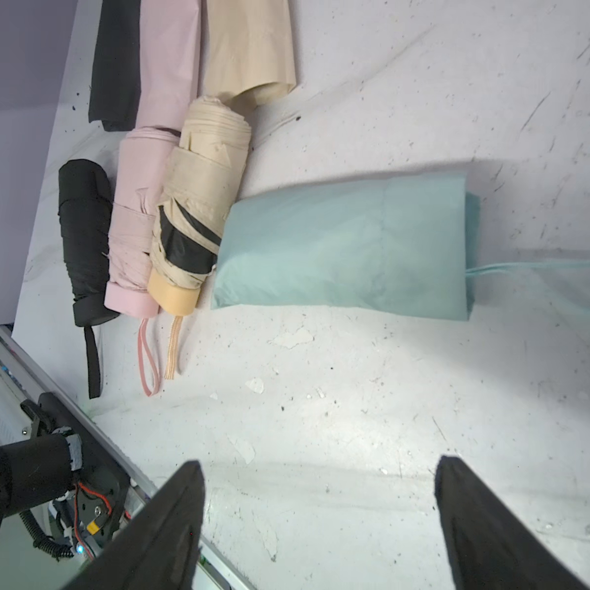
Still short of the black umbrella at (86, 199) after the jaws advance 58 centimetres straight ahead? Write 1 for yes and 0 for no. 0
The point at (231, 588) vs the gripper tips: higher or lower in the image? Lower.
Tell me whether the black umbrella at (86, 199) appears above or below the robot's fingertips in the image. Above.
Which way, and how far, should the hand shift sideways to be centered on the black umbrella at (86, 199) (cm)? 25.0 centimetres to the left.
